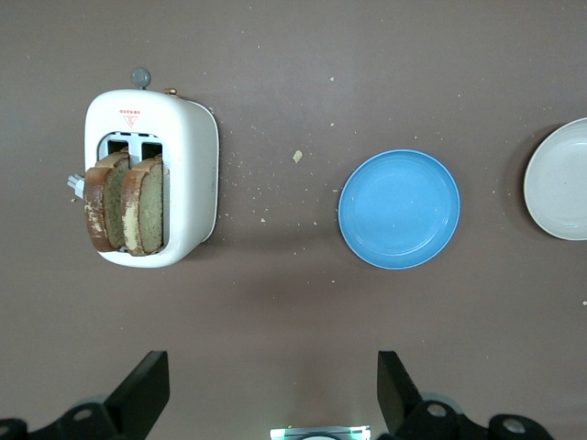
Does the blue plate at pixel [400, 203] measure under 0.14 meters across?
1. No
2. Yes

1

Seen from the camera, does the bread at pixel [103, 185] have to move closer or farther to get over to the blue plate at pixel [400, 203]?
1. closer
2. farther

2

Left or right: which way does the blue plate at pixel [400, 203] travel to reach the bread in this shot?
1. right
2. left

2

